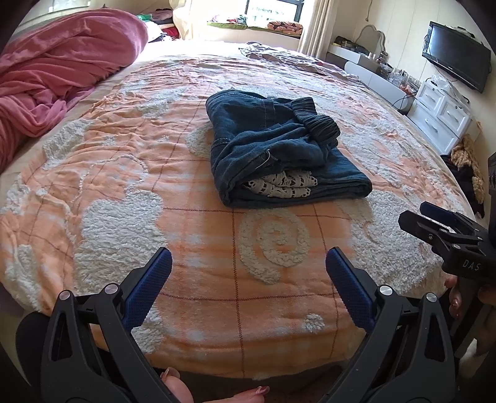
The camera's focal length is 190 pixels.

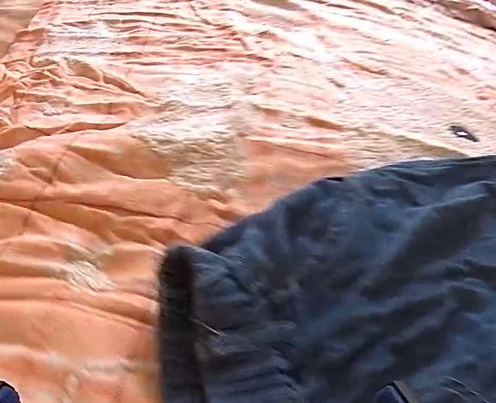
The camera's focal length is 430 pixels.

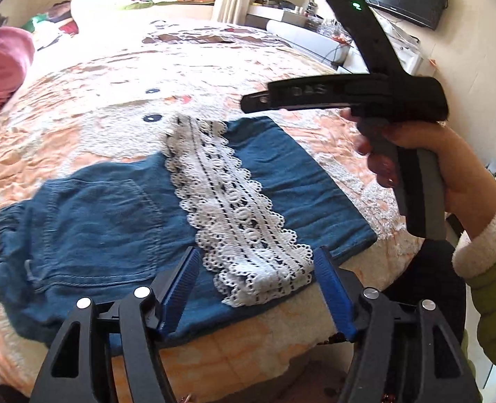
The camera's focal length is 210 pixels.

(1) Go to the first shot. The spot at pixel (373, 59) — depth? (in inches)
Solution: approx. 60.2 inches
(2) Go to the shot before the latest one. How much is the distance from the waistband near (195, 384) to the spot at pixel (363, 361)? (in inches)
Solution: approx. 2.6 inches
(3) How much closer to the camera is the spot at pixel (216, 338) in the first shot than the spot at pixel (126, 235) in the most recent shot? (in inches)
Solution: 1.8 inches
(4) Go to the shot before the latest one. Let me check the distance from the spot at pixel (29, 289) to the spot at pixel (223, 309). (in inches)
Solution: approx. 3.7 inches
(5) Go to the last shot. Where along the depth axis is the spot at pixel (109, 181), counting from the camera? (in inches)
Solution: approx. 6.7 inches
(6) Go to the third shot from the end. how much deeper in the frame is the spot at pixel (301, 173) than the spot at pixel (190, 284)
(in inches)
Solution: approx. 2.4 inches
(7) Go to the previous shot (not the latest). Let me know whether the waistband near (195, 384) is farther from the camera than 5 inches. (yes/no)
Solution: yes
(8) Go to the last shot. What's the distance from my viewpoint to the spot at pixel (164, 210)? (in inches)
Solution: approx. 6.9 inches
